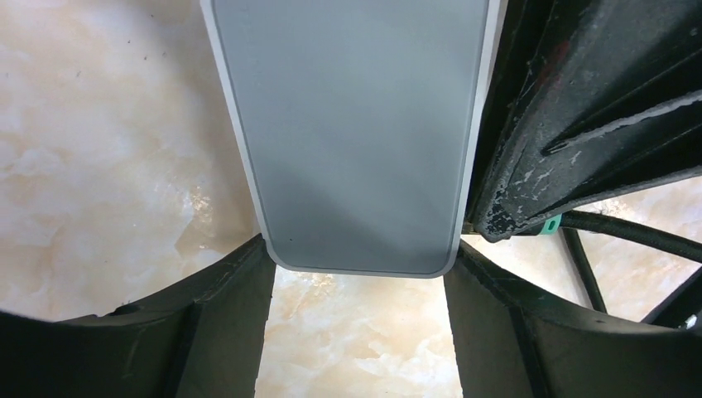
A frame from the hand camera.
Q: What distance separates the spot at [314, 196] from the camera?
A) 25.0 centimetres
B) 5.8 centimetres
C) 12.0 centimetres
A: C
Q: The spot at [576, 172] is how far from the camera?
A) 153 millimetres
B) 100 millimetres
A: B
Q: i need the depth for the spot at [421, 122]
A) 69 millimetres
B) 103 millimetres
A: B
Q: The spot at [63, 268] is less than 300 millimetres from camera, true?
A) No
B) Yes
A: B
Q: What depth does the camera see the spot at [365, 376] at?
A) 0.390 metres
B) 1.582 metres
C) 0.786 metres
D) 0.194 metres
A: D
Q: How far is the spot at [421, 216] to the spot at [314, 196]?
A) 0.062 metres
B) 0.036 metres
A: B
